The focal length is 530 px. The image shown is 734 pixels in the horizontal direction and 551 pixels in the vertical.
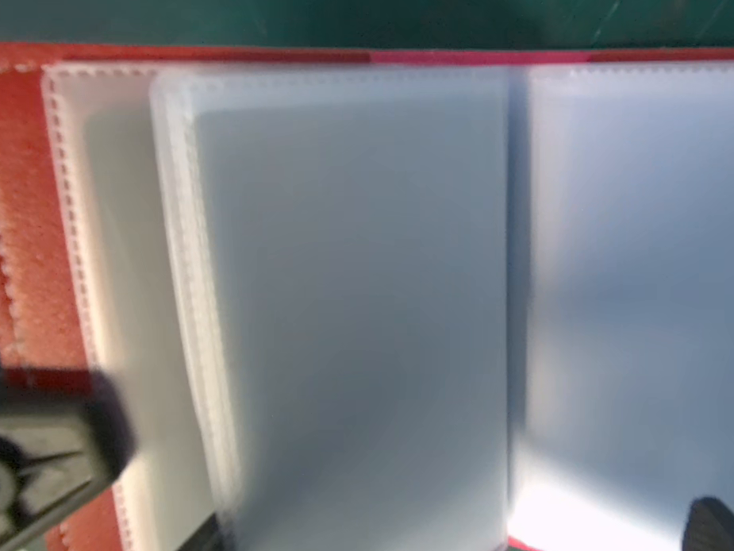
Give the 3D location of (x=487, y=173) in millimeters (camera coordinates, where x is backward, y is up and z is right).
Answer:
(-95, 18, 23)

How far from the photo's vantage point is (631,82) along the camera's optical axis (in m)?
0.087

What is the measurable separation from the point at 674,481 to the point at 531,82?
0.077 m

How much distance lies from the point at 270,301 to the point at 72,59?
4.3cm

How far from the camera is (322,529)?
0.091 metres

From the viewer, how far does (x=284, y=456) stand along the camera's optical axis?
3.34 inches

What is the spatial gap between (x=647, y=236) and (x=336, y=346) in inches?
2.29

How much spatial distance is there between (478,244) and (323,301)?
3.2 centimetres

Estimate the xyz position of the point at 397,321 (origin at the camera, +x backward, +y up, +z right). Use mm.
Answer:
(-91, -7, 6)

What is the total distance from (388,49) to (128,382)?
0.077 m

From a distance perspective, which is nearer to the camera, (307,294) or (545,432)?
(307,294)

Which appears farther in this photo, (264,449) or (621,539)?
(621,539)

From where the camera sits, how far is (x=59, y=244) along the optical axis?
88 millimetres

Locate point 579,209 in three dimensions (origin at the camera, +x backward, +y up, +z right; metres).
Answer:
(-0.096, 0.012, 0.040)

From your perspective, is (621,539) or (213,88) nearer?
(213,88)

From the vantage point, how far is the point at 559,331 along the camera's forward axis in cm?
10.3

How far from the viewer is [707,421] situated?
9.2 centimetres

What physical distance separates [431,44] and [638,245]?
57 millimetres

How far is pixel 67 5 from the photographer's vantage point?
0.499ft

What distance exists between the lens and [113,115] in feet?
0.274

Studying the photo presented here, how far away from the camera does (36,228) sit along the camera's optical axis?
3.45 inches
